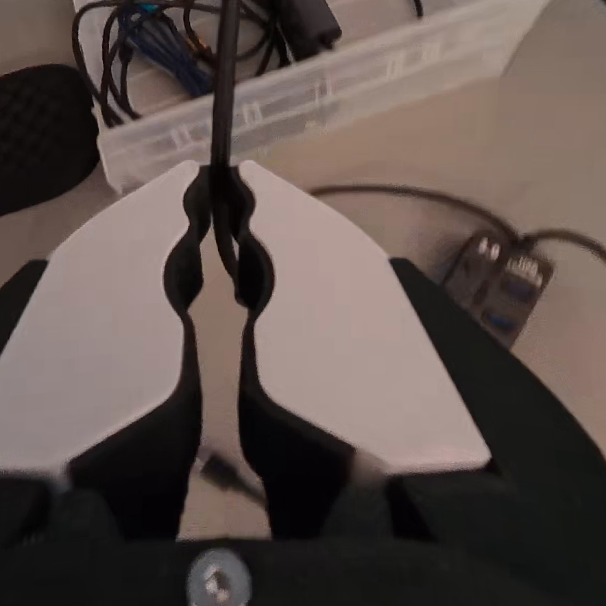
the spot at (x=559, y=457) depth from viewpoint (inches): 2.9
d(the spot at (x=382, y=335), the spot at (x=494, y=389)) (inches): 0.6
measured distance the spot at (x=247, y=260) to the grey table @ (x=602, y=147) (inches): 13.9
